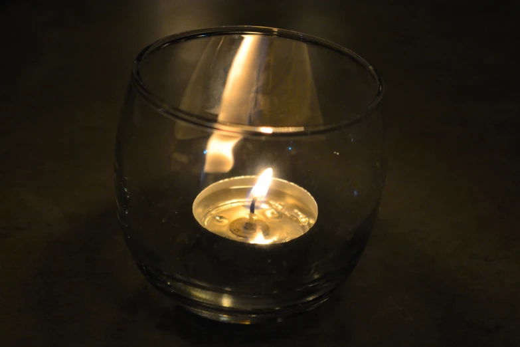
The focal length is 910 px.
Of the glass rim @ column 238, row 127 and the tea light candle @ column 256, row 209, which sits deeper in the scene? tea light candle
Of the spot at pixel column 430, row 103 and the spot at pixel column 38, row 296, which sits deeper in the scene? spot at pixel column 430, row 103
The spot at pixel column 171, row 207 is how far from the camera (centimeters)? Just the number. 28.2
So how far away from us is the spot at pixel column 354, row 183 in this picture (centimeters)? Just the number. 27.1
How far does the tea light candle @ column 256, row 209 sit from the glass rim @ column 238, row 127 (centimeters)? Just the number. 7.5
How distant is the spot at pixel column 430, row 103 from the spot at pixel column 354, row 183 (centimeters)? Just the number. 14.4
